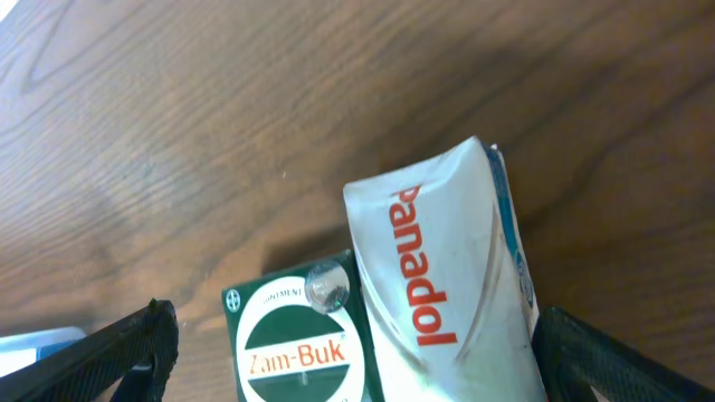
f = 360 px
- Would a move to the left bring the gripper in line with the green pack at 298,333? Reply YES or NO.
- YES
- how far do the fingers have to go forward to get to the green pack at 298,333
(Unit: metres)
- 0.015 metres
